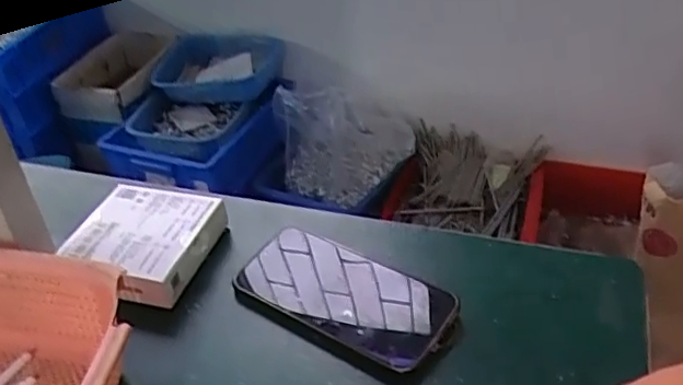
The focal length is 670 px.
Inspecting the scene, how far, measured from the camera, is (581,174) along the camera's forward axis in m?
1.541

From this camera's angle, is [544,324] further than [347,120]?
No

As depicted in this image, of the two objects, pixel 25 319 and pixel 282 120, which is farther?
pixel 282 120

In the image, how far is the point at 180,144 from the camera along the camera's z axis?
4.531 feet

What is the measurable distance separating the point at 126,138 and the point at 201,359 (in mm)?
981

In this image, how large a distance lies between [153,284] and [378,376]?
177mm

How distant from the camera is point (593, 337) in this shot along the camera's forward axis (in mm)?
465

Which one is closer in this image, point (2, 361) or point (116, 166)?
point (2, 361)

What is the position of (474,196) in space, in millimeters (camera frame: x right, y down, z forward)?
(277, 8, 1397)

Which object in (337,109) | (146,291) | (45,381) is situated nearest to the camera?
(45,381)

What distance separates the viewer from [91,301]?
44.3cm

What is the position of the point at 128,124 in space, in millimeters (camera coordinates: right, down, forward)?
(-439, -141, 1382)

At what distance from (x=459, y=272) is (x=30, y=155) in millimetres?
1202

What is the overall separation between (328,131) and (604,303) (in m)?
0.947

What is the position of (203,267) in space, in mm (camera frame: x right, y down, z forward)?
(-111, 60, 536)

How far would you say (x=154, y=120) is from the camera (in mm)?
1438

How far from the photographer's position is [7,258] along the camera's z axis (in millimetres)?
440

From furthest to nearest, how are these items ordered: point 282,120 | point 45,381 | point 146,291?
point 282,120 > point 146,291 > point 45,381

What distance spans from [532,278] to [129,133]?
3.473 ft

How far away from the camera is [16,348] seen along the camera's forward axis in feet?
1.529

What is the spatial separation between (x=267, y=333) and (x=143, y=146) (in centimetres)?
96.7

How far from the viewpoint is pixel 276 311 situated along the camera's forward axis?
1.591 ft

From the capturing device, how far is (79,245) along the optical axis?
0.515 meters
